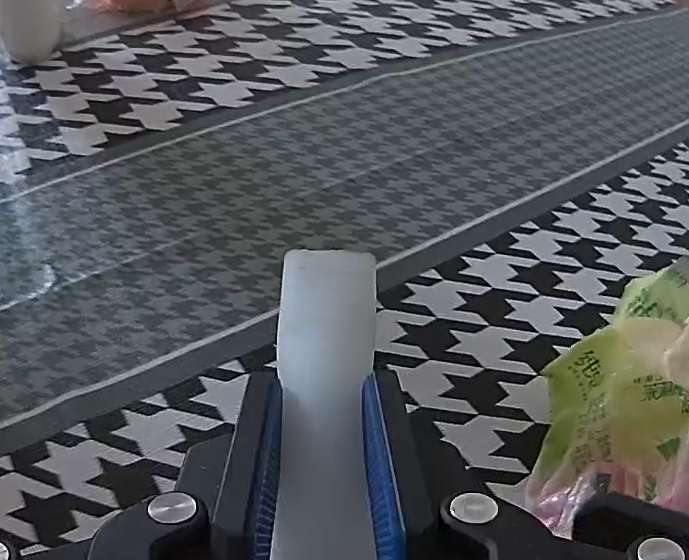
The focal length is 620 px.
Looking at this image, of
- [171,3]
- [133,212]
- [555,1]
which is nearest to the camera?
[133,212]

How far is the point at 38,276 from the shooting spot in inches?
7.59

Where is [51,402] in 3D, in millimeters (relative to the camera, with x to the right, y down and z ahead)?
(-84, 37, 161)

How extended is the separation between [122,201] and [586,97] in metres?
0.23

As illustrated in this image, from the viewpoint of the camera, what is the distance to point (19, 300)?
0.18 metres

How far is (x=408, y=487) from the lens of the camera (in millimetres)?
90

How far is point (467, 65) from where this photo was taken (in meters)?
0.31

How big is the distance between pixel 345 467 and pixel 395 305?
8.1 cm

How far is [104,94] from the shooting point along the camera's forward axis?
274 mm

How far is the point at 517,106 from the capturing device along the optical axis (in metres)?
0.28

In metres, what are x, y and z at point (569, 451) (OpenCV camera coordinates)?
(0.054, 0.042, 0.138)

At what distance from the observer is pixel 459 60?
1.023 ft

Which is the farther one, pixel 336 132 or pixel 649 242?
pixel 336 132

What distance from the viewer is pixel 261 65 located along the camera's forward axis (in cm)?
29.7

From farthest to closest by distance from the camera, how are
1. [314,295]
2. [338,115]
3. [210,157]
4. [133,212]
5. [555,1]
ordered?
[555,1]
[338,115]
[210,157]
[133,212]
[314,295]

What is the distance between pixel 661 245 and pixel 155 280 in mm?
189

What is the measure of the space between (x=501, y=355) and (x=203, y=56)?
0.722 ft

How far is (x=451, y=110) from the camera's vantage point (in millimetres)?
273

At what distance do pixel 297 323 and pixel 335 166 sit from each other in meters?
0.12

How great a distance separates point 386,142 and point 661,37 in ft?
0.85

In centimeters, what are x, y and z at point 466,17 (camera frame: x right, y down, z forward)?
(7.7, -16.1, 35.3)

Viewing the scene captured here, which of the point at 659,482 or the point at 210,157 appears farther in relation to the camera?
the point at 210,157
